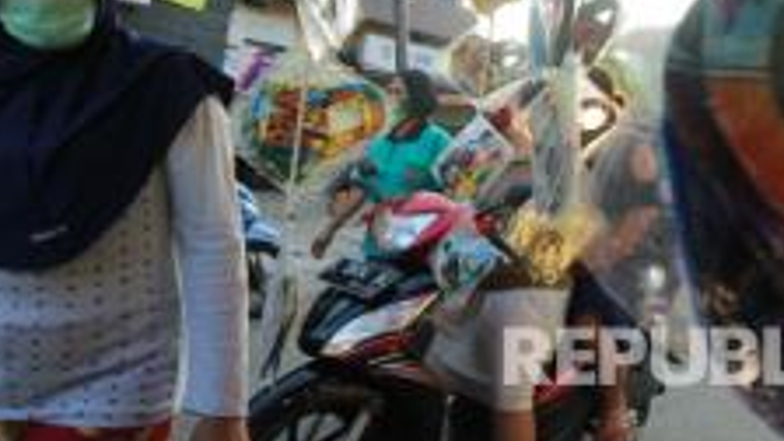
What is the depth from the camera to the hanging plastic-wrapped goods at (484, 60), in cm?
299.9
